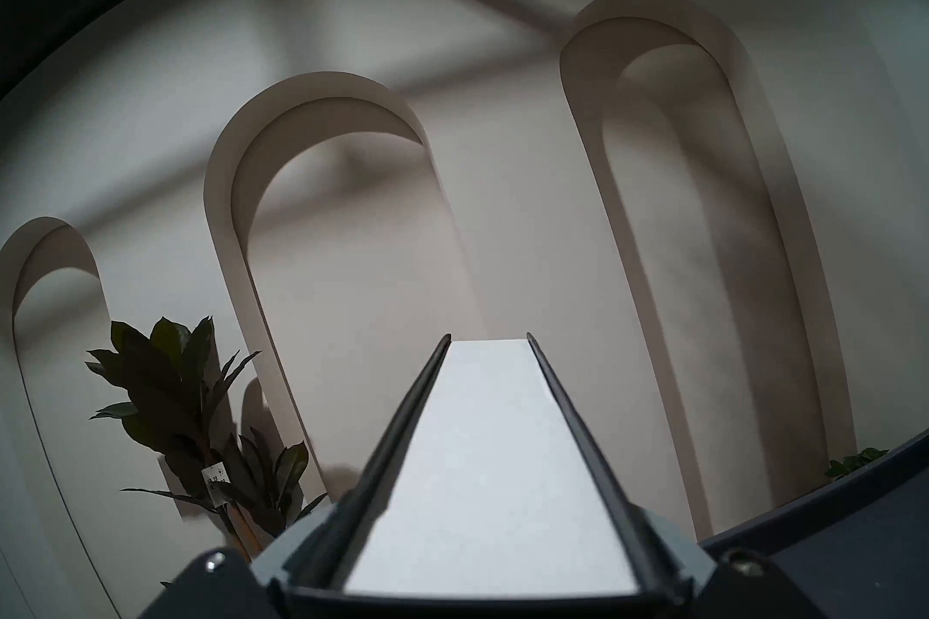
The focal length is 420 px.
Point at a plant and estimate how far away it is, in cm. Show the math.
Pixel: (260, 485)
Opposite edges: (241, 507), (298, 443)
Span in pixels = sqrt((298 - 241)^2 + (507 - 443)^2) = 86 px
Real span ≈ 27.2 cm
Distance from the camera = focal length * real span / span in pixels = 420 * 27.2 / 86 = 132.8 cm
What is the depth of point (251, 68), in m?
1.271
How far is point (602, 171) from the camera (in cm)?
156.5
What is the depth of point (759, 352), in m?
1.653
